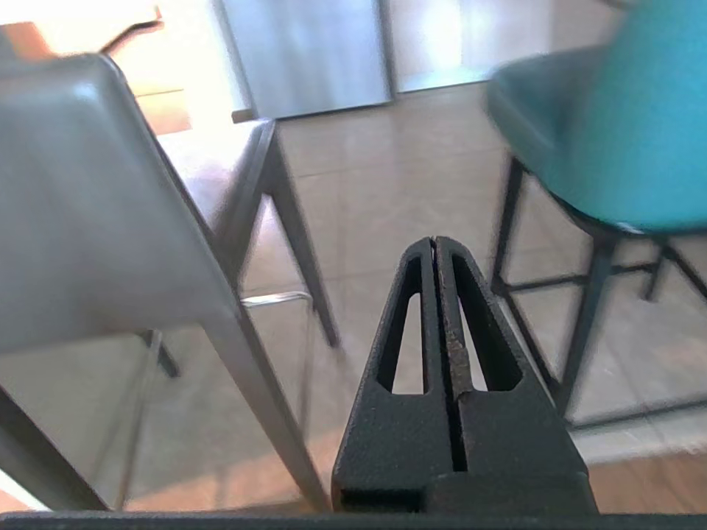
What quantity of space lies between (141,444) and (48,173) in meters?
0.802

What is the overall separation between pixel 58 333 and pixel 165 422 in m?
0.630

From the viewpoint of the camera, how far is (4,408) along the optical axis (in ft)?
2.005

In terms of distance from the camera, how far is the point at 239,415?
3.380 feet

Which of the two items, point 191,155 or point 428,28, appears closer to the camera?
point 191,155

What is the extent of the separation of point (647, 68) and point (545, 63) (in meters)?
0.333

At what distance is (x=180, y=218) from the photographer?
420mm

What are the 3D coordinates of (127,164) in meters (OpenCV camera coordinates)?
(-0.173, -0.078, 0.381)

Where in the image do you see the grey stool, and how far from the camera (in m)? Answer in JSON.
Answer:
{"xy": [47, 206], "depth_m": 0.401}

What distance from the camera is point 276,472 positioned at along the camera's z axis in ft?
3.004

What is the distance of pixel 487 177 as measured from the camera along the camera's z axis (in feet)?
5.135

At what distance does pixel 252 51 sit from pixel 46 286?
1773 mm

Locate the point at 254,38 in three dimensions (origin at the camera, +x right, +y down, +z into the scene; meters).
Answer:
(-0.395, -0.915, 1.949)

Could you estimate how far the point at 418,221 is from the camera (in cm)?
144.1

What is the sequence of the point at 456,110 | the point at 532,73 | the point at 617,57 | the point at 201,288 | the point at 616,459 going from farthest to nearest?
the point at 456,110, the point at 616,459, the point at 532,73, the point at 201,288, the point at 617,57

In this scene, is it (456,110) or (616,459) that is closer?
(616,459)

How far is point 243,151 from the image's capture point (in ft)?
2.277

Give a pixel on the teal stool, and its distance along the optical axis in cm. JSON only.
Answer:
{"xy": [696, 110], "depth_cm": 35.4}

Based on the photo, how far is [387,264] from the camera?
4.333 ft
